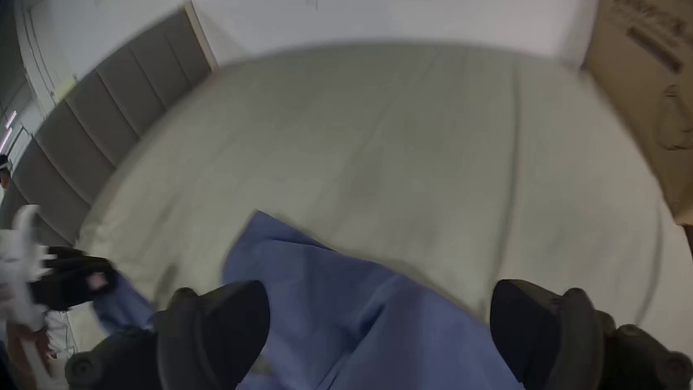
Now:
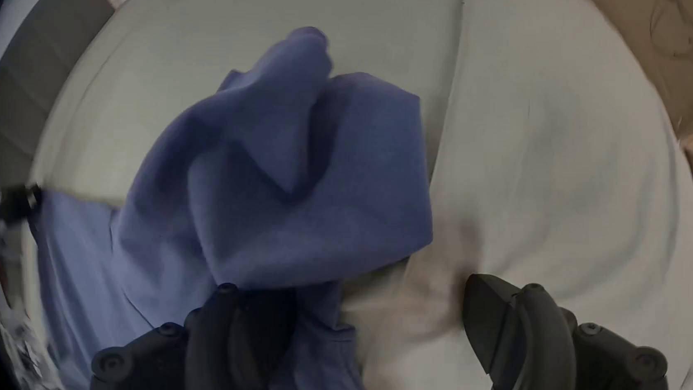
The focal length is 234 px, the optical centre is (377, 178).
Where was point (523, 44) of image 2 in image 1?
[554, 197]
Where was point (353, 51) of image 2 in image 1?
[464, 209]
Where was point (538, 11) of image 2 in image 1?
[571, 159]
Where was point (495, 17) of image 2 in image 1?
[540, 177]
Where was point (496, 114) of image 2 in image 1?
[532, 249]
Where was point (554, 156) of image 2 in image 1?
[560, 269]
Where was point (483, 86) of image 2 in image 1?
[528, 232]
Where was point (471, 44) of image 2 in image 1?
[524, 203]
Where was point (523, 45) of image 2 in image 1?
[554, 197]
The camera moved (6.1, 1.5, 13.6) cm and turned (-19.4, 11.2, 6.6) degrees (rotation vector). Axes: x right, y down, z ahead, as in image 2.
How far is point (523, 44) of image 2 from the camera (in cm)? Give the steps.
In image 1: (554, 197)
Lens distortion: too large to triangulate
Depth ~ 14.1 cm
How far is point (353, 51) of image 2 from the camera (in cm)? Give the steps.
In image 1: (464, 209)
Lens distortion: too large to triangulate
Depth ~ 12.9 cm
